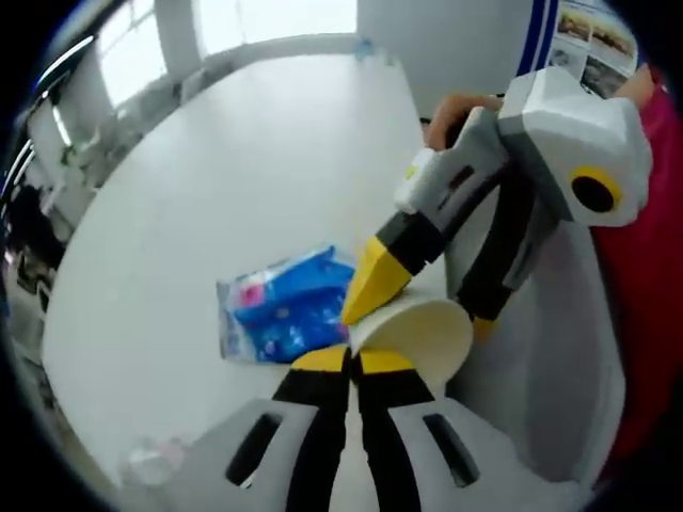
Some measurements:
Judging from the image, how far is the spot at pixel column 298, row 288 from the spot at pixel column 384, row 164 in cm?
Answer: The distance of the spot at pixel column 298, row 288 from the spot at pixel column 384, row 164 is about 32.2 centimetres.
Which object has the greater depth, the spot at pixel column 305, row 258 or the spot at pixel column 469, row 324?
Answer: Between the spot at pixel column 305, row 258 and the spot at pixel column 469, row 324, the more distant from the lens is the spot at pixel column 305, row 258.
Distance from camera: which is greater, the spot at pixel column 395, row 228 or the spot at pixel column 298, row 288?
Answer: Ranking the spot at pixel column 395, row 228 and the spot at pixel column 298, row 288 by depth, the farther comes out as the spot at pixel column 298, row 288.
For my depth test, please say which of the spot at pixel column 384, row 164 and the spot at pixel column 535, row 181 is the farther object.
Answer: Looking at the spot at pixel column 384, row 164 and the spot at pixel column 535, row 181, the one further back is the spot at pixel column 384, row 164.
Find the distance between the spot at pixel column 395, row 228 and the spot at pixel column 469, row 274. Report lengths in cm.
Answer: The Euclidean distance from the spot at pixel column 395, row 228 to the spot at pixel column 469, row 274 measures 7.1 centimetres.
